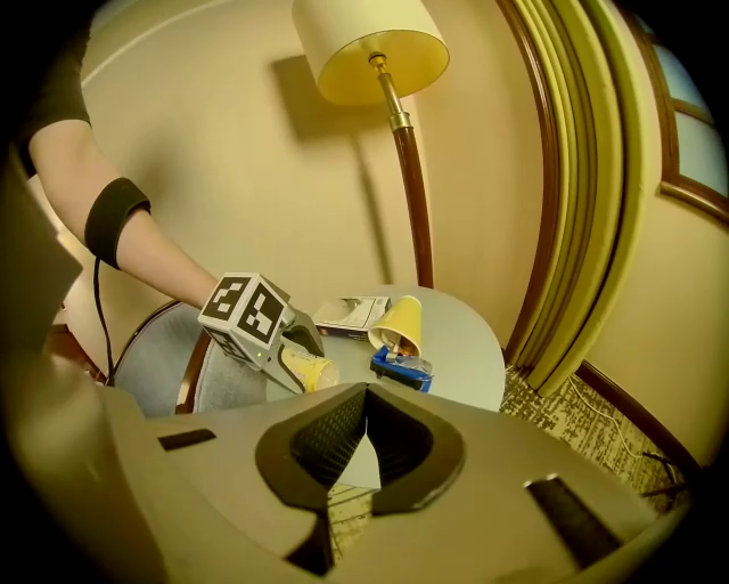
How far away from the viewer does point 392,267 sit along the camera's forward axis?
907mm

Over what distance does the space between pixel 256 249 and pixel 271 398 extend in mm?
571

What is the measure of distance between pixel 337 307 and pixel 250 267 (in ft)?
1.514

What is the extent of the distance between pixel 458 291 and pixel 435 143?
0.769 metres

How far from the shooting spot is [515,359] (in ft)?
2.245

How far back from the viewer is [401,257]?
0.900 metres

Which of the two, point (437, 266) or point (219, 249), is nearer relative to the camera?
point (219, 249)

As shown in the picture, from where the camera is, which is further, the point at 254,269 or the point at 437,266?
the point at 437,266

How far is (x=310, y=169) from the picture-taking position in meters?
0.563

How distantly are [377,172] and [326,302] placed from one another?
60.5 centimetres

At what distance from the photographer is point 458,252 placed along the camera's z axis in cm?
80.1

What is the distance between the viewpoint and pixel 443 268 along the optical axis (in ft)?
3.113

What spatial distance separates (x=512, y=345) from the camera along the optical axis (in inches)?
25.51

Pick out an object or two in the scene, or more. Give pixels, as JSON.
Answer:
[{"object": "floor lamp", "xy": [370, 51]}]

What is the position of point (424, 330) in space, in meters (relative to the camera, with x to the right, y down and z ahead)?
(0.128, 0.079, 0.364)

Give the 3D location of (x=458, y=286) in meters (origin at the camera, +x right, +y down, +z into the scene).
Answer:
(0.515, -0.042, 0.892)

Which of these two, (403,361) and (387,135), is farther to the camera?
(387,135)

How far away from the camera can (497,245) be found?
586mm
